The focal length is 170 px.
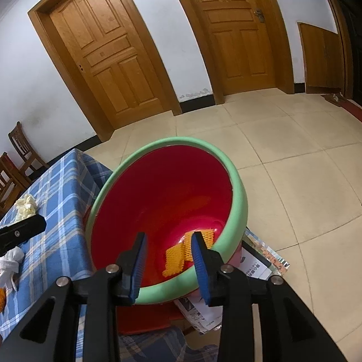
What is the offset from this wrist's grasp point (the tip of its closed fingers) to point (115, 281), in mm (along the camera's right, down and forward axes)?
(-21, 0, -61)

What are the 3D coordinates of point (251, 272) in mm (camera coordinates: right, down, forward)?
(159, 196, 315)

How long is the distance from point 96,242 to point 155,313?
0.582 feet

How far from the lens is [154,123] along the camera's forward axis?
67.75 inches

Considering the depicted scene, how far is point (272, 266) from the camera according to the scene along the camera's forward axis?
30.8 centimetres

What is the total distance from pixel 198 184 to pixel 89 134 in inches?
75.13

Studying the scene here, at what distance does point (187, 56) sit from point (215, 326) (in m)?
1.762

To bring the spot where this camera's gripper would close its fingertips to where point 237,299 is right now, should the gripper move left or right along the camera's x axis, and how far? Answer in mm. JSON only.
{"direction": "right", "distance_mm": 33}

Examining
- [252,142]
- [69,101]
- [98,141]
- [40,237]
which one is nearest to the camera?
[40,237]

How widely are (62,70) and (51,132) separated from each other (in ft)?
2.748

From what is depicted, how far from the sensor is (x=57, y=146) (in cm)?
180.0

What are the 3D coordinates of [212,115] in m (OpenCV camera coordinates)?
(0.296, -0.604, 1.476)

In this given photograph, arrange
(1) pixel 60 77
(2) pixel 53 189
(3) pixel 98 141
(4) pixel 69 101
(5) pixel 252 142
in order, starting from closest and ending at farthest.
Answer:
(2) pixel 53 189, (5) pixel 252 142, (1) pixel 60 77, (4) pixel 69 101, (3) pixel 98 141

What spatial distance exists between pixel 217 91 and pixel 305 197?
1.307m

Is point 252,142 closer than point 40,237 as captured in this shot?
No

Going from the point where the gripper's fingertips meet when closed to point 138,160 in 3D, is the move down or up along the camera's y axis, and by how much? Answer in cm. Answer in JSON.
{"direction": "up", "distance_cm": 8.4}

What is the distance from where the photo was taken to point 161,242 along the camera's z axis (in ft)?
1.358

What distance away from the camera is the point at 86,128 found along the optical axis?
67.60 inches

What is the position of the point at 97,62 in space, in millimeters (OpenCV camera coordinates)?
(-858, -1311, 1357)

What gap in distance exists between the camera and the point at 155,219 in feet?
1.295

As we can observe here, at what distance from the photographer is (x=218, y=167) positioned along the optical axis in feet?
0.786

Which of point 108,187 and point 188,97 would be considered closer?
point 108,187

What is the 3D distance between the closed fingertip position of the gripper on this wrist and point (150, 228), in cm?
28.0

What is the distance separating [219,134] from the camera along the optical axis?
1226 mm

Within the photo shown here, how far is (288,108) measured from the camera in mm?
1261

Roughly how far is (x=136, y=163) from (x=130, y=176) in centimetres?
2.7

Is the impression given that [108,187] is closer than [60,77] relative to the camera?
Yes
